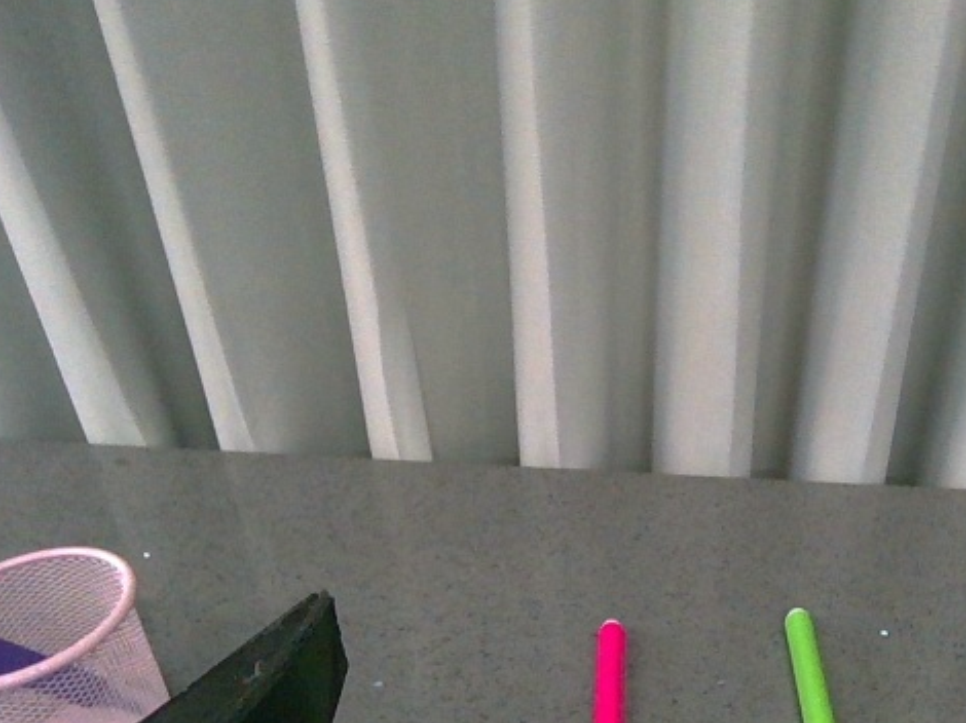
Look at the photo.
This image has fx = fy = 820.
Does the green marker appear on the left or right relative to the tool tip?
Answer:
Right
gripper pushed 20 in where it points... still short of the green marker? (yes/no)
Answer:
No
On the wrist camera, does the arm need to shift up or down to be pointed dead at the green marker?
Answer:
Down
